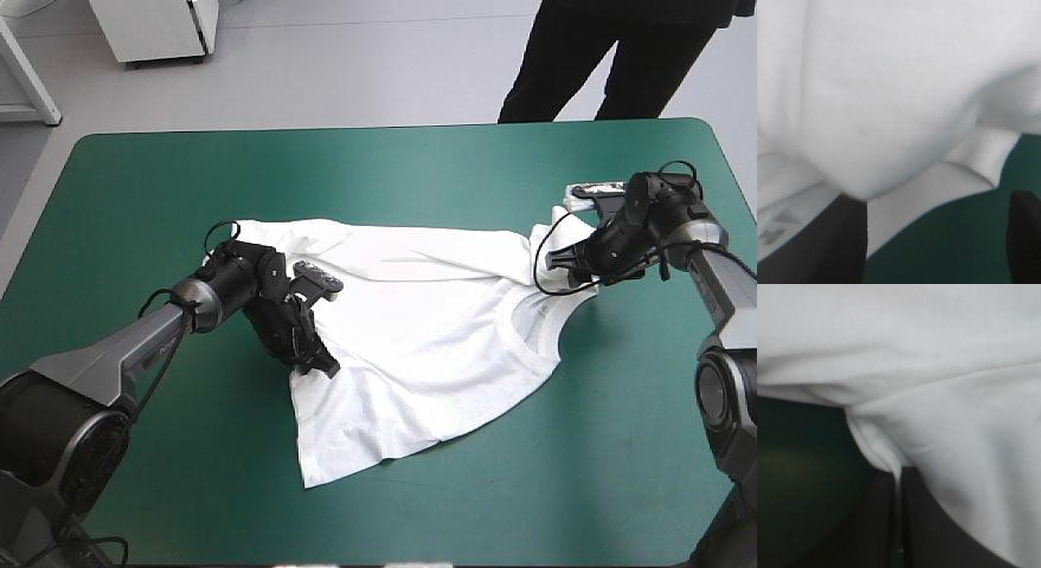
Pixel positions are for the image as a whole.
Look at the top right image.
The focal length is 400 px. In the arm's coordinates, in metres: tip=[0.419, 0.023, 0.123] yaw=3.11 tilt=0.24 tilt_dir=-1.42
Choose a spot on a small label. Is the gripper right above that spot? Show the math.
Small label: at (771, 233)
Going straight down, the gripper lands at: (941, 182)
Error right in the image: about -0.064 m
Error up in the image: about -0.019 m
Image right, in the arm's axes = (cos(yaw), sin(yaw)) = (cos(3.11), sin(3.11)) = (-1.000, 0.032)
Image up, in the arm's axes = (-sin(yaw), cos(yaw)) = (-0.032, -1.000)
Move = error right * image right + error up * image up = -0.064 * (-1.000, 0.032) + (-0.019) * (-0.032, -1.000) = (0.065, 0.017) m
Target = tip + move = (0.419, 0.023) + (0.065, 0.017) = (0.484, 0.040) m
Length of the move = sqrt(0.065^2 + 0.017^2) = 0.067 m
Lined up (within 0.02 m)? 0.067 >= 0.02, so no
